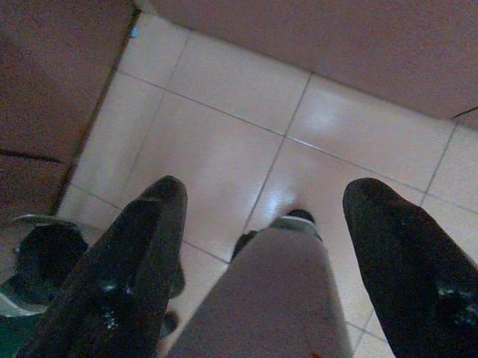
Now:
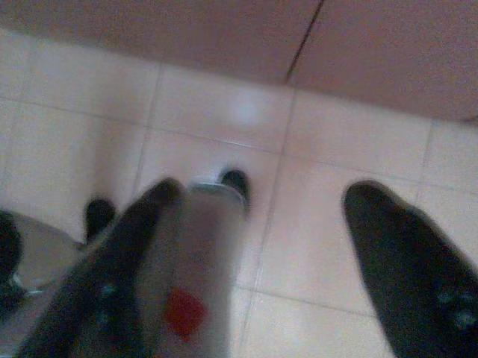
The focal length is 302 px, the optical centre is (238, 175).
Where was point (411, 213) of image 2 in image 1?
on the gripper
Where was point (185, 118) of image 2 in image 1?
[329, 144]
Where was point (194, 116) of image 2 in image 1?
[339, 144]
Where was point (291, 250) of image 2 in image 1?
hidden
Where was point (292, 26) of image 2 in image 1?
out of view
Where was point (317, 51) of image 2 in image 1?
out of view
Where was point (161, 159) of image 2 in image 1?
[295, 181]
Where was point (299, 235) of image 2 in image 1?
hidden
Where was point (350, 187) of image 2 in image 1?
on the gripper
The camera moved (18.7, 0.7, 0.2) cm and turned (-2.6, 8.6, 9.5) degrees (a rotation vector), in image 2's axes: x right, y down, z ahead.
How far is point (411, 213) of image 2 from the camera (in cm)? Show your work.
Same point in image 1: it moves with the camera, so can't triangulate
Depth ≈ 7.5 cm
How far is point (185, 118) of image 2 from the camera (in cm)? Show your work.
Same point in image 1: (329, 144)
Lens distortion: small
With the camera's turn undone = (329, 144) rotated by (2.6, -8.6, -9.5) degrees = (275, 121)
Disparity in x = 275 − 185 = 90 px
Pixels from centre = 275 − 238 = 37 px
Depth = (focal length × move right − pixels from centre × move ahead) / disparity = (302 × 18.7 − 37 × 0.2) / 90 = (5647.4 − 7.4) / 90 = 5640 / 90 = 62.7 cm
